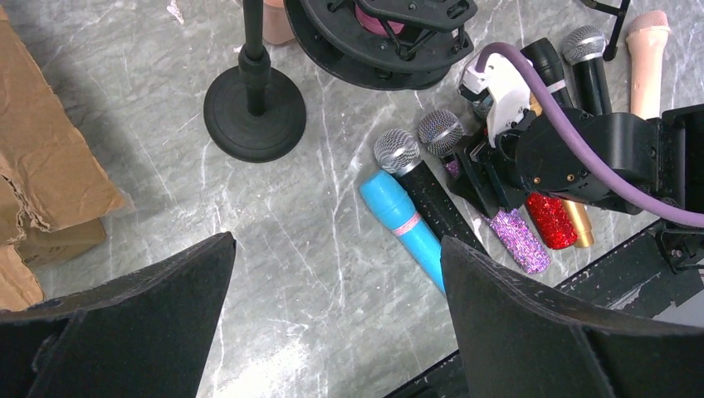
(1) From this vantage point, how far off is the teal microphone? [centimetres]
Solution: Somewhere near 39.1 cm.
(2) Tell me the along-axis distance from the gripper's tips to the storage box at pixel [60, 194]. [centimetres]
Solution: Still 8.0 cm.
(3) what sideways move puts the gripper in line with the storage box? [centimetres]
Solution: 20.2 cm left.
